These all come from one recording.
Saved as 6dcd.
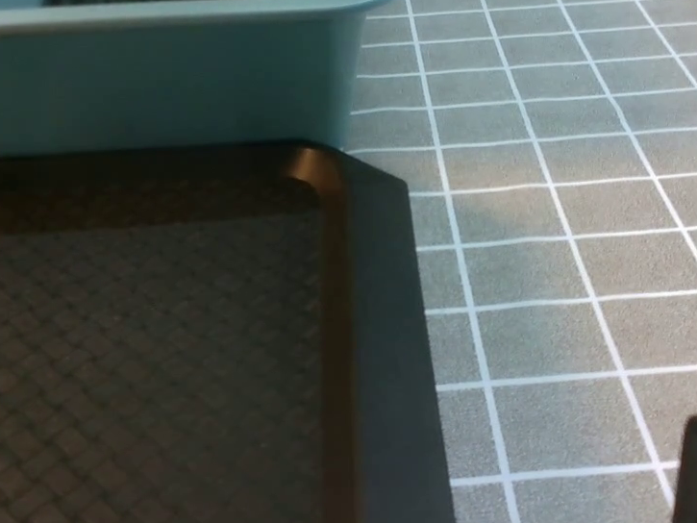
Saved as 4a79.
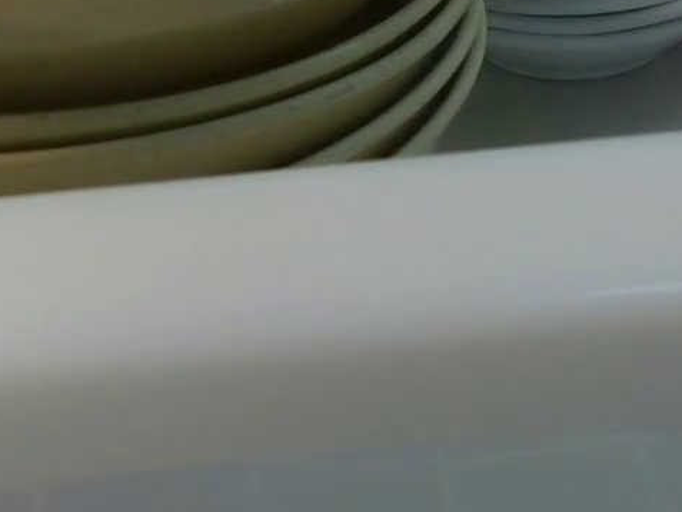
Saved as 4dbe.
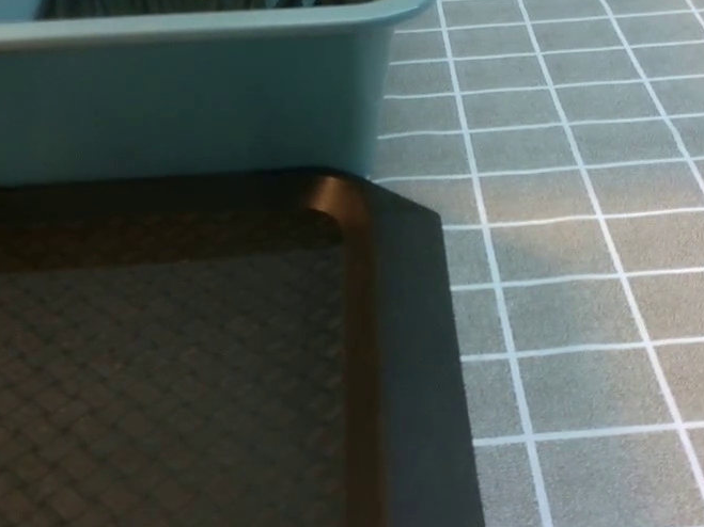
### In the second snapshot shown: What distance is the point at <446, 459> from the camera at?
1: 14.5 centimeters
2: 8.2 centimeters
1: 14.5 centimeters

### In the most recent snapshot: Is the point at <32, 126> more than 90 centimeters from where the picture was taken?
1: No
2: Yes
1: No

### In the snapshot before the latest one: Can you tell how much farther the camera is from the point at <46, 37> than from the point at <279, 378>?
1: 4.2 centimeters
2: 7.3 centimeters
2: 7.3 centimeters

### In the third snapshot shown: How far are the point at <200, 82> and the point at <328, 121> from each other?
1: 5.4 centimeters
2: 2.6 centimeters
1: 5.4 centimeters

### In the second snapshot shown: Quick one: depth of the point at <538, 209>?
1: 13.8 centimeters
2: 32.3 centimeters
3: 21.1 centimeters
1: 13.8 centimeters

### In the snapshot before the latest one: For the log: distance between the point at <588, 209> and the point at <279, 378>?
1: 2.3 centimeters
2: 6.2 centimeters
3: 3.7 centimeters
3: 3.7 centimeters

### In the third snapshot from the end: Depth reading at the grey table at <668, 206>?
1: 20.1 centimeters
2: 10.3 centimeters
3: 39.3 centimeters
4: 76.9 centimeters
3: 39.3 centimeters

